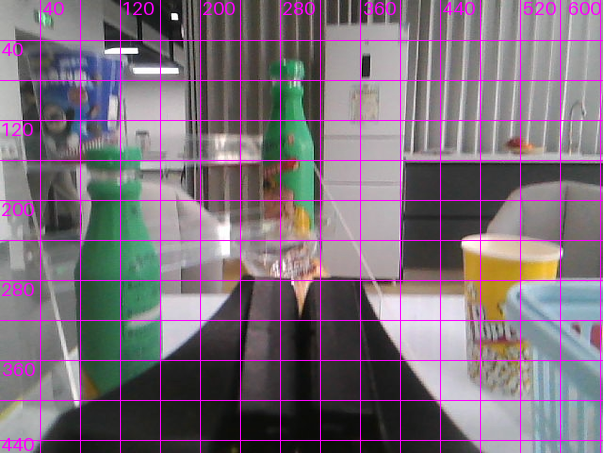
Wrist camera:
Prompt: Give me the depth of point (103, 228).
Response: roughly 36.1 centimeters

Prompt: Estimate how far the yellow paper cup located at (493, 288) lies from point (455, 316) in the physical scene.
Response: roughly 28.0 centimeters

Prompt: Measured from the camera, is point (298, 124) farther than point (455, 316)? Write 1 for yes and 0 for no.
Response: 0

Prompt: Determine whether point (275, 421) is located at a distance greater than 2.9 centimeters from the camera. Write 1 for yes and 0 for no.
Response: 1

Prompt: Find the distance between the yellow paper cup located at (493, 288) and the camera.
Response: roughly 57.2 centimeters

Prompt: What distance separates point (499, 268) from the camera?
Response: roughly 56.2 centimeters

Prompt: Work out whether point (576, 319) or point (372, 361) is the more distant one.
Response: point (576, 319)

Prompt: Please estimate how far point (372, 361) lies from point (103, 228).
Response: roughly 32.5 centimeters

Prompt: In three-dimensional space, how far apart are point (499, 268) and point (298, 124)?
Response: roughly 29.9 centimeters

